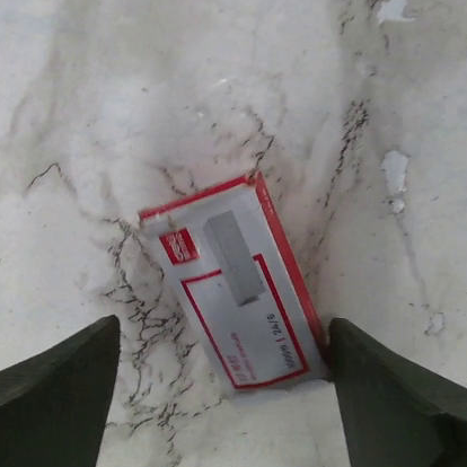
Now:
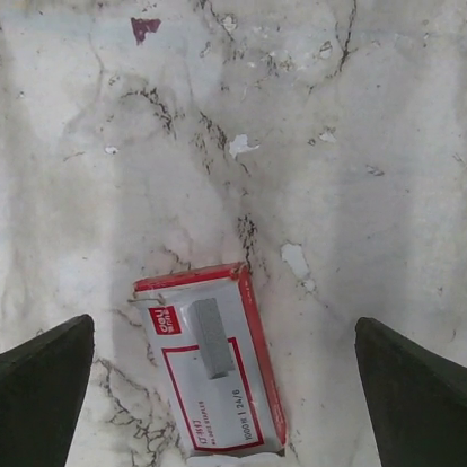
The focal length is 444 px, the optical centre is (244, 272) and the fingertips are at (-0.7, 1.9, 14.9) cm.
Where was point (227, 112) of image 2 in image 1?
out of view
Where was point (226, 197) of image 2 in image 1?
[349, 71]
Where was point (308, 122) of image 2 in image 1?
out of view
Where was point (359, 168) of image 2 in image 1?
out of view
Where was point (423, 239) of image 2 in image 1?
out of view
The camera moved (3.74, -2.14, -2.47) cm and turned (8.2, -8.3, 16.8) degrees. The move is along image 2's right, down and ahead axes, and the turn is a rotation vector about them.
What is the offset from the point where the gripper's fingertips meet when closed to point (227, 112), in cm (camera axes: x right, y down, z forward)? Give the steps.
In image 1: out of view, so can't triangulate
Estimated depth ≈ 13.9 cm
Right of the camera = (x − centre x) × depth ÷ focal length = (227 − 244) × 13.9 ÷ 444 = -0.5 cm
Down from the camera = (y − centre y) × depth ÷ focal length = (112 − 272) × 13.9 ÷ 444 = -5.0 cm
From the fingertips = (right, down, depth) − fingertips = (-0.5, -5.0, 13.9) − (-0.7, 1.9, 14.9) = (0.2, -6.9, -1.0) cm
Between the fingers? no
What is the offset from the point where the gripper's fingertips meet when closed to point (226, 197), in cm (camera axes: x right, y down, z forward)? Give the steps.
In image 1: (349, 71)
Lens distortion: small
With the camera's turn undone = (349, 71) rotated by (-8.2, 8.3, -16.8) degrees = (357, 107)
Parallax in x = 357 − 226 = 131 px
Pixels from centre = 357 − 244 = 113 px
Depth = (focal length × move right − pixels from centre × move ahead) ÷ parallax = (444 × 3.74 − 113 × (-2.47)) ÷ 131 = (1660.56 − (-279.11)) ÷ 131 = 1939.67 ÷ 131 = 14.8 cm
Right of the camera = (x − centre x) × depth ÷ focal length = (226 − 244) × 14.8 ÷ 444 = -0.6 cm
Down from the camera = (y − centre y) × depth ÷ focal length = (197 − 272) × 14.8 ÷ 444 = -2.5 cm
From the fingertips = (right, down, depth) − fingertips = (-0.6, -2.5, 14.8) − (-0.7, 1.9, 14.9) = (0.1, -4.4, -0.1) cm
Between the fingers? no
